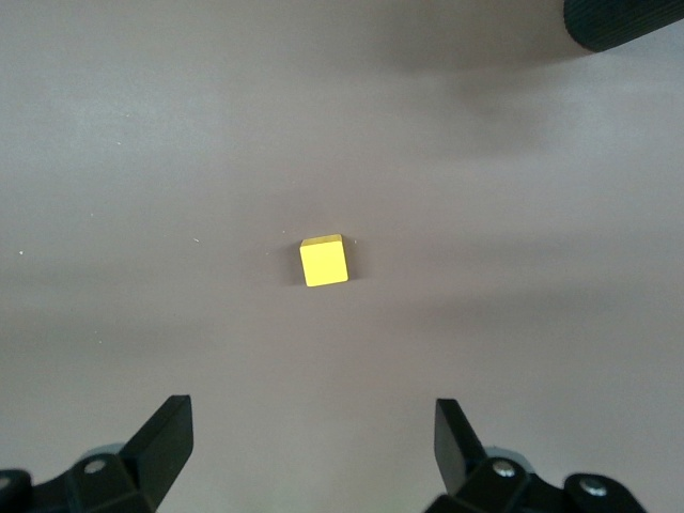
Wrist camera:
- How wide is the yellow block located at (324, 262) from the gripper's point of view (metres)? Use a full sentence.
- The yellow block located at (324, 262) has a width of 0.048 m.
